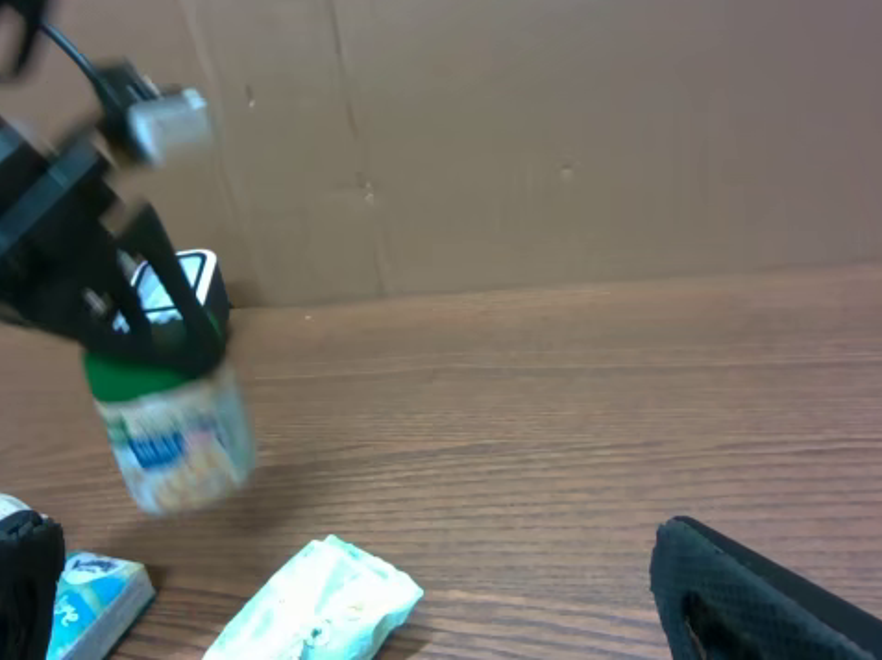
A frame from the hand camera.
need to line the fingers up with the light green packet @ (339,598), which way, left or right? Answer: I'd say left.
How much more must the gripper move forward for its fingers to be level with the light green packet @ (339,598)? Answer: Roughly 4.8in.
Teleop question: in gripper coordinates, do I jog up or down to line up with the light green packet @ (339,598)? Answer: It's down.
